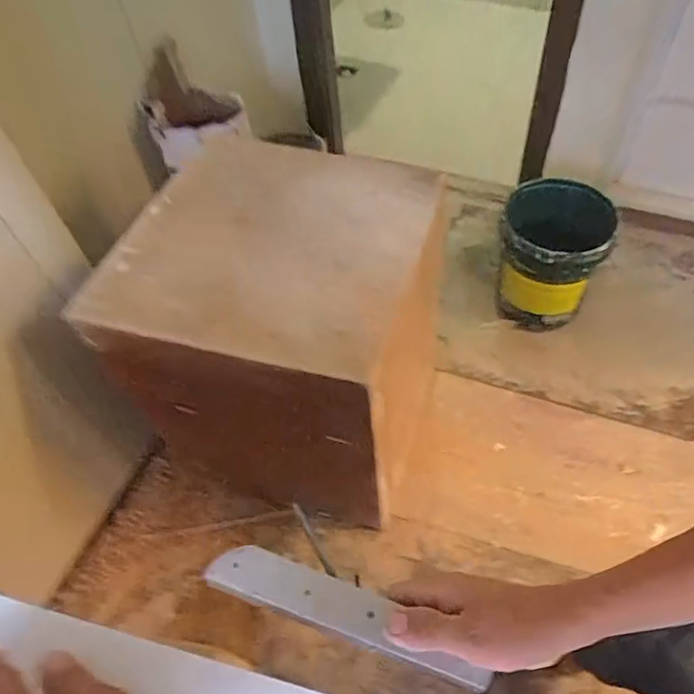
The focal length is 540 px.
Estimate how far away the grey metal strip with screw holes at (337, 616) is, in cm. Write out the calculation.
Endpoints: (209, 563), (493, 674)
Actual size ~ 21.6 cm
Size in pixels = sqrt((493 - 209)**2 + (674 - 563)**2) = 305 px
Depth = focal length * actual size / size in pixels = 540 * 21.6 / 305 = 38.2 cm
